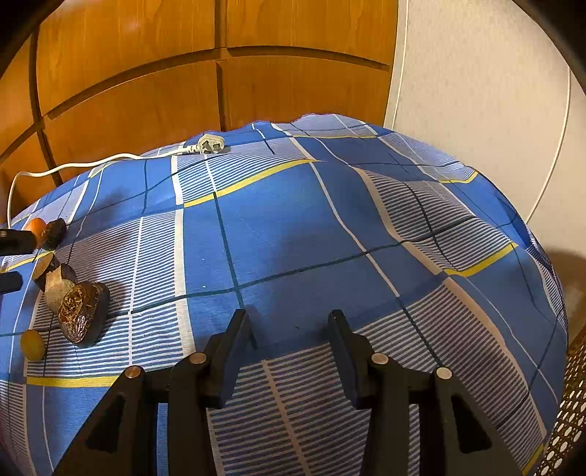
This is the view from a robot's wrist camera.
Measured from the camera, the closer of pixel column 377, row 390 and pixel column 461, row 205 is pixel column 377, row 390.
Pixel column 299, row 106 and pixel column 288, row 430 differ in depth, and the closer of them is pixel column 288, row 430.
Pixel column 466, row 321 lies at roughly 10.7 cm from the camera.
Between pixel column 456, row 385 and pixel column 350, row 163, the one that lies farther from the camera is pixel column 350, row 163.
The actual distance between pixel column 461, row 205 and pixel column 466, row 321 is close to 20.7 cm.
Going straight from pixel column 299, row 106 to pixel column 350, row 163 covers 21.8 cm.
